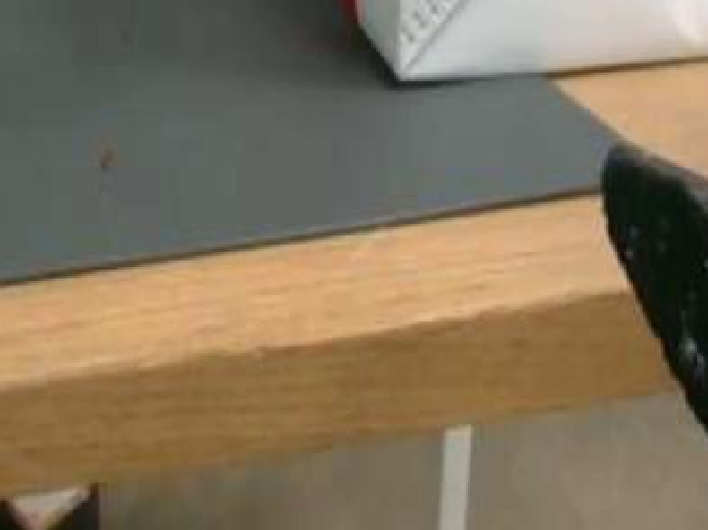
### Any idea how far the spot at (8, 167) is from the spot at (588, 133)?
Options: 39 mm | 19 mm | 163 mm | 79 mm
163 mm

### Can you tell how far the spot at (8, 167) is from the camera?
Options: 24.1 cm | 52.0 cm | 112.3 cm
24.1 cm

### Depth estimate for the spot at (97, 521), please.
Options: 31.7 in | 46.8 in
46.8 in

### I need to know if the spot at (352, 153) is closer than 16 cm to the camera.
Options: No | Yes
No

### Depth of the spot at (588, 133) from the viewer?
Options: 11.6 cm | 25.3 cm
25.3 cm

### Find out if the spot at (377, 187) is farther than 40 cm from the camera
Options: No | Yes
No

